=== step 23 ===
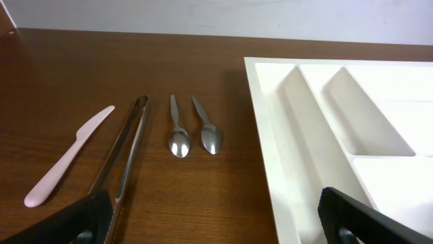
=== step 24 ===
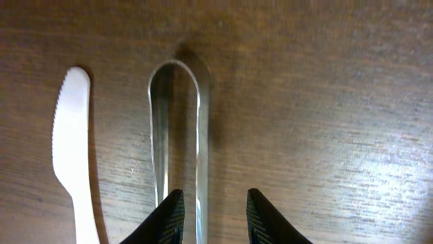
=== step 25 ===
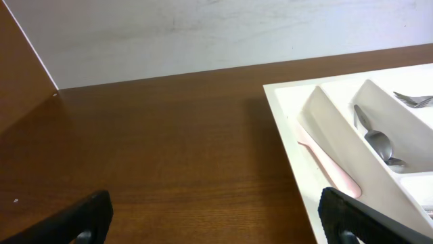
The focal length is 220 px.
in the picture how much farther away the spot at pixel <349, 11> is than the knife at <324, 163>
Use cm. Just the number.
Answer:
22.0
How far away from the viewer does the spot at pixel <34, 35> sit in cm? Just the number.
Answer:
57.7
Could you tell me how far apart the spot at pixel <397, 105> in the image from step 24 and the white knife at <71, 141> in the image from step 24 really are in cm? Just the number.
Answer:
16.4
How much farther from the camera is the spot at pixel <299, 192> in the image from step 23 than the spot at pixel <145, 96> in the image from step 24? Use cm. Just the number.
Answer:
14.7
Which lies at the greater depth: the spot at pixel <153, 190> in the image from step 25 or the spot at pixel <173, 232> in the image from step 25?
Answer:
spot at pixel <153, 190> in the image from step 25
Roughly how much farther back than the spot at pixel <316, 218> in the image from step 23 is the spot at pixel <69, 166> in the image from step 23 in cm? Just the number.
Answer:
3.8
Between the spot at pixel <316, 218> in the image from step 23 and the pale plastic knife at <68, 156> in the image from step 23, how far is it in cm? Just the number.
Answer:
30.5
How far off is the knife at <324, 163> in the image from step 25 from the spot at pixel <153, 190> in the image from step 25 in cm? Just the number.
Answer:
24.0
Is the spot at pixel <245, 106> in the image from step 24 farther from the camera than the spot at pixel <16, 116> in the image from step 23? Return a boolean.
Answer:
false
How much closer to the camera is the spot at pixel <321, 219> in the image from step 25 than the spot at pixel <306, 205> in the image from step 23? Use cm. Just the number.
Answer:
14.9
